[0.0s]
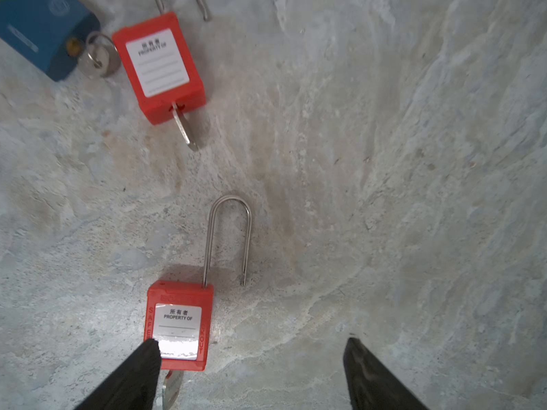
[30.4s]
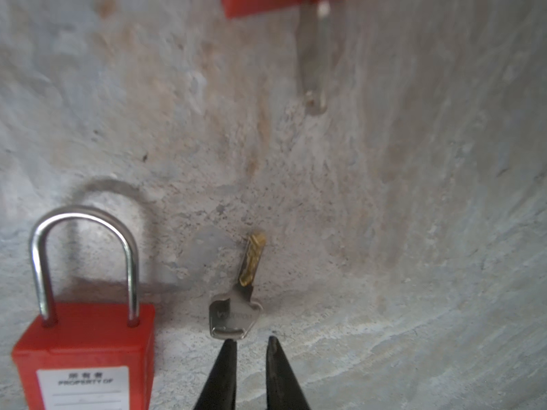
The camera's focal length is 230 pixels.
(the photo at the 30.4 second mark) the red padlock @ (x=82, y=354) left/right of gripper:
left
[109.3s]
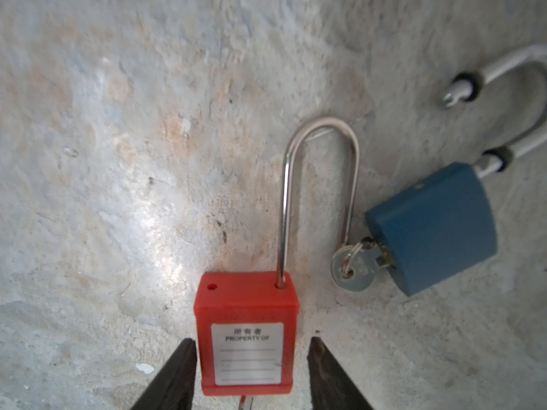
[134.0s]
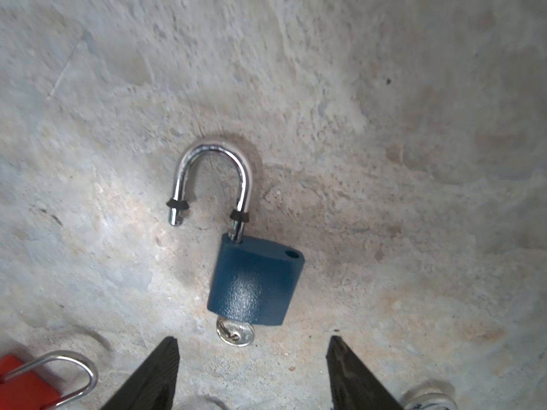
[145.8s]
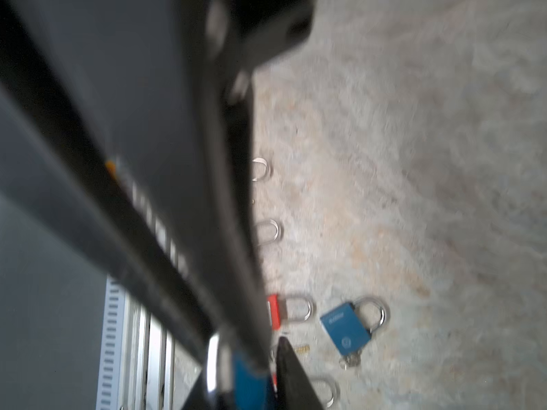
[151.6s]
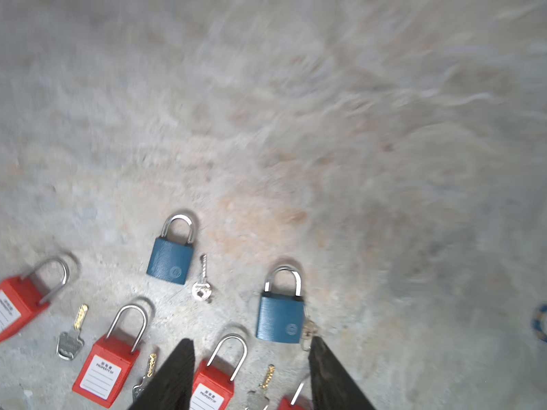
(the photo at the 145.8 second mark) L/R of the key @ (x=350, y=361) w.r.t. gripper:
right
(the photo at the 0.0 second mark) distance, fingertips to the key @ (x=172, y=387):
10 centimeters
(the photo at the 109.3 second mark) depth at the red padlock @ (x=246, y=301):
9 centimeters
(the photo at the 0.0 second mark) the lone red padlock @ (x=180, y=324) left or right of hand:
left
